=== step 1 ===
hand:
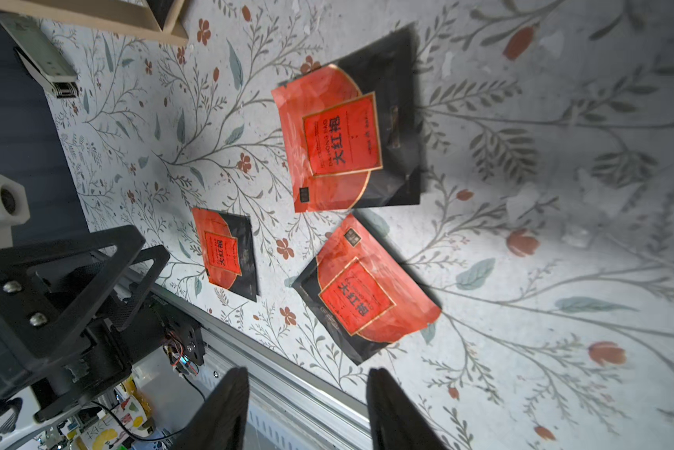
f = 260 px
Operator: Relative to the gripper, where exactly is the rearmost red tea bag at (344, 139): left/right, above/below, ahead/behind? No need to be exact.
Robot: 2 centimetres right, then 6 centimetres up, then 10 centimetres forward
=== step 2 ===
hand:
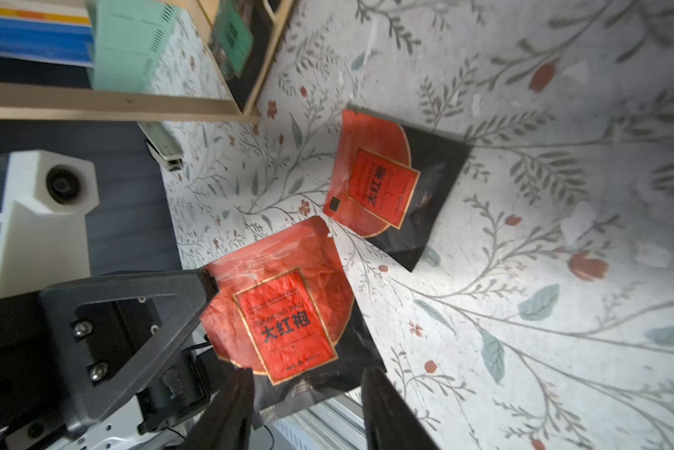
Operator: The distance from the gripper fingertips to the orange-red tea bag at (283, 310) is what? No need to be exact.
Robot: approx. 4 centimetres
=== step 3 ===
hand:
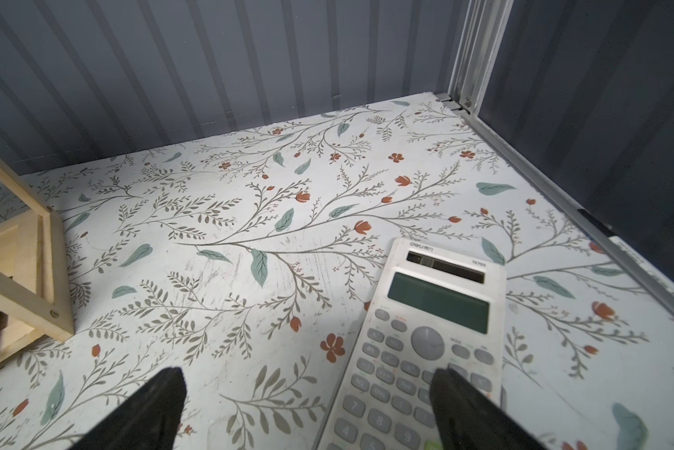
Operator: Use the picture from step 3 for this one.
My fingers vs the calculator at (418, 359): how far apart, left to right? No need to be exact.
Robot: 6 centimetres right
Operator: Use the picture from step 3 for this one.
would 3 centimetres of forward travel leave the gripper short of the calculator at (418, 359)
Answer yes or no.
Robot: yes
